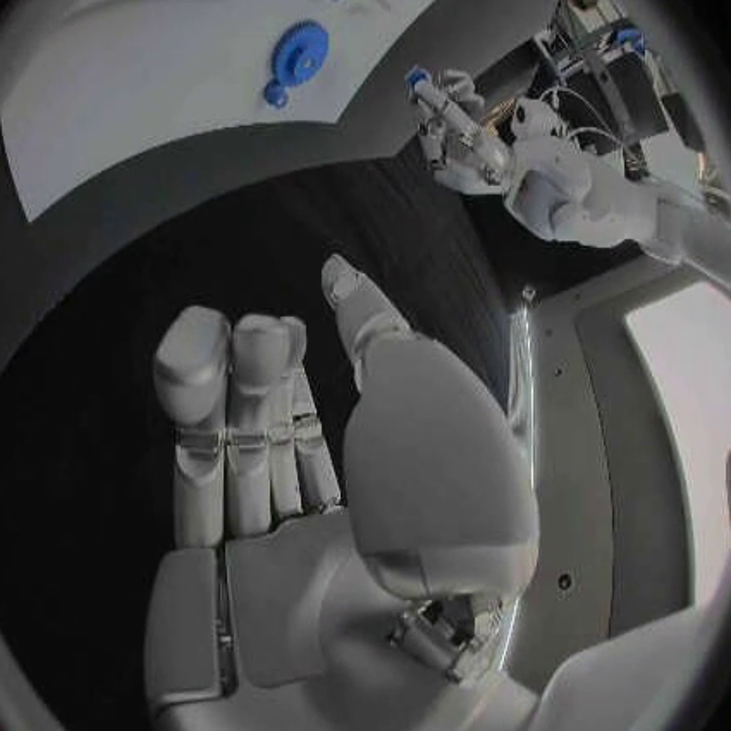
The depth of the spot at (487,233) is 238.4 cm.
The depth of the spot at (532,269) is 245.8 cm.
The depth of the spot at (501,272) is 255.2 cm.
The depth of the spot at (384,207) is 120.2 cm.
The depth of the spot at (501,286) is 261.8 cm.
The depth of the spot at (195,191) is 20.0 cm.
